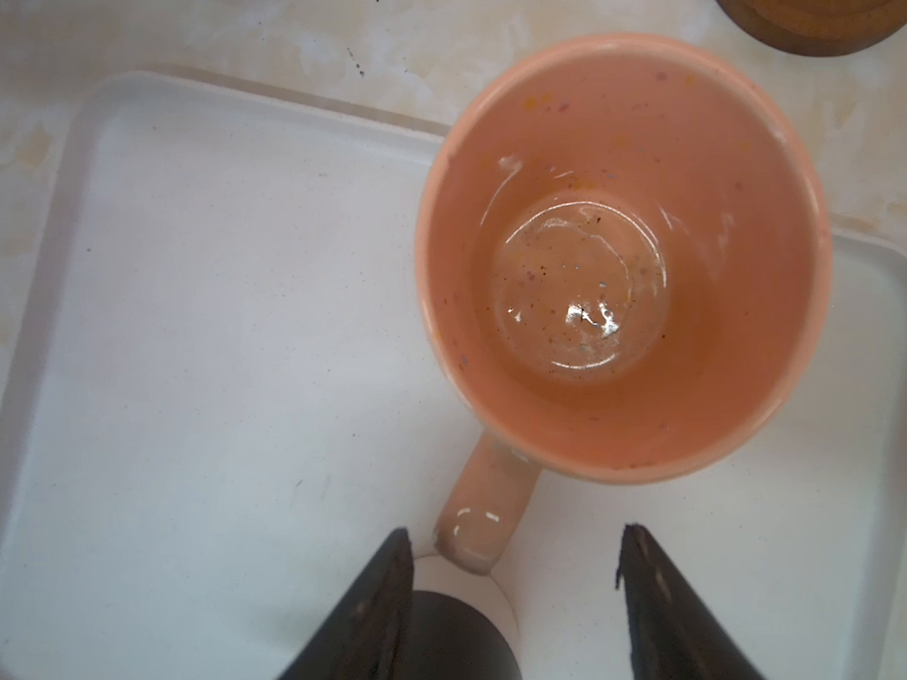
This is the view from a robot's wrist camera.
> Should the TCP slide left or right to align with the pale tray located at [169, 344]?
Relative to my fingers, the pale tray located at [169, 344] is on my left.
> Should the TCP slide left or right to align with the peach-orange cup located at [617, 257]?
Relative to my fingers, the peach-orange cup located at [617, 257] is on my right.
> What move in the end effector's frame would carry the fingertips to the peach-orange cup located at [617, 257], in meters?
Measured from the fingertips in the end effector's frame, the peach-orange cup located at [617, 257] lies 0.042 m right, 0.031 m up and 0.103 m forward.
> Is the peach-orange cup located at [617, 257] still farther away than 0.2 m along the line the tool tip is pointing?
Nope.
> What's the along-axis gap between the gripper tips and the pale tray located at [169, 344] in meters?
The forward distance from the fingertips along the tool axis to the pale tray located at [169, 344] is 0.102 m.
